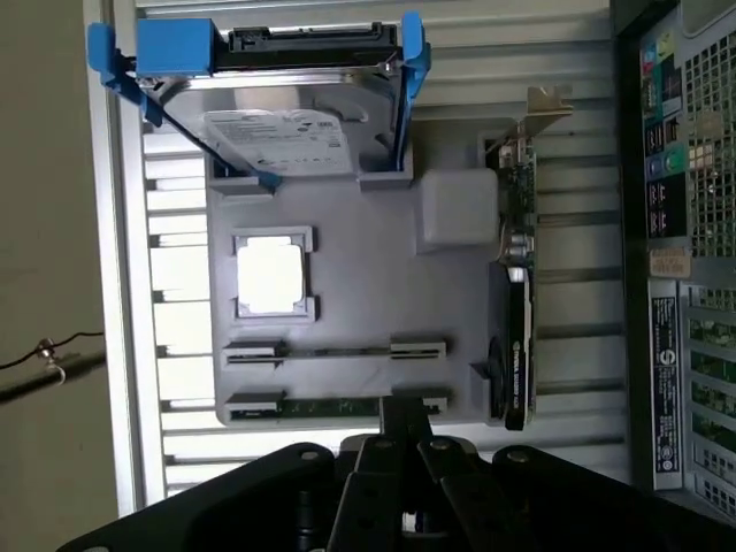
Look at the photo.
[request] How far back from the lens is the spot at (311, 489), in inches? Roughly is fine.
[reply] 4 inches
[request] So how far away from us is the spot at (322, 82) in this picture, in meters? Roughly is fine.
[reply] 0.16 meters
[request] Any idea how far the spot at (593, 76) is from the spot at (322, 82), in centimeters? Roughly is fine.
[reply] 24 centimeters
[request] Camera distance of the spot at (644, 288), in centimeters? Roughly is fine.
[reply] 30 centimeters
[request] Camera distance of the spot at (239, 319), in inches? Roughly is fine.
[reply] 12 inches
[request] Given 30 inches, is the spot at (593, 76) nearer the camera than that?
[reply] yes
